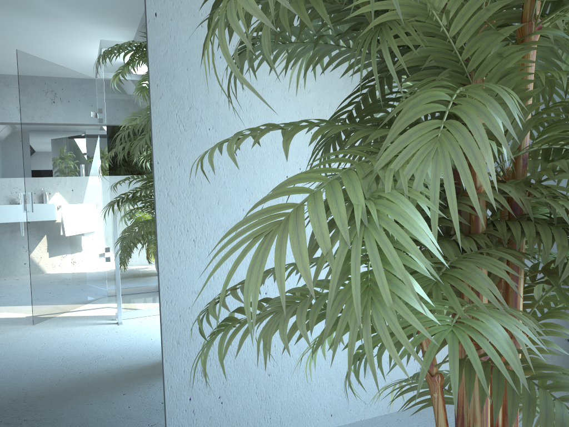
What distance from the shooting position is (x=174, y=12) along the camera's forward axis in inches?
65.4

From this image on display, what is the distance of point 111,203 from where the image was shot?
1615mm

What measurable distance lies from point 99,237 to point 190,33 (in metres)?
0.75

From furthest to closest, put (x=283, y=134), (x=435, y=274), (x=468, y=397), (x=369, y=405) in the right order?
1. (x=369, y=405)
2. (x=283, y=134)
3. (x=468, y=397)
4. (x=435, y=274)

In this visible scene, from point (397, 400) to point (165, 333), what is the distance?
103 centimetres

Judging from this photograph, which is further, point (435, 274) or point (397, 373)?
point (397, 373)

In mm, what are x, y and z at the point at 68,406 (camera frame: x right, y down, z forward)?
(-693, 617, 1578)

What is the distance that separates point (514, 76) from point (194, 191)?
1187 mm

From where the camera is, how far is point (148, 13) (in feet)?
5.34

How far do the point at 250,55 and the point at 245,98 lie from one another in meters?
0.84

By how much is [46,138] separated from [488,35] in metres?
1.34

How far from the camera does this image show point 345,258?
559 mm

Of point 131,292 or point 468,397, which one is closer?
point 468,397

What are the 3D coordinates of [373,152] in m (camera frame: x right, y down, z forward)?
(0.18, -0.12, 1.00)

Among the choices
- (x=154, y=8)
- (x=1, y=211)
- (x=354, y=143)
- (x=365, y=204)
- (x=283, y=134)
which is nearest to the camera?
(x=365, y=204)

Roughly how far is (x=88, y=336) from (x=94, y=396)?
0.65 feet

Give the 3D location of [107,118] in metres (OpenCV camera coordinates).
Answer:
(-0.57, -0.31, 1.60)

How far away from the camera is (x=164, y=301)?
5.49ft

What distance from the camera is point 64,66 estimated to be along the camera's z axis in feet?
5.08

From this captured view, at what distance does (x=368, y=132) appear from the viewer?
705mm

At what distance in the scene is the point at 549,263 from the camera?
80cm

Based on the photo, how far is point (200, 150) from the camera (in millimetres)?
1709

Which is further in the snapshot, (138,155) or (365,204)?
(138,155)
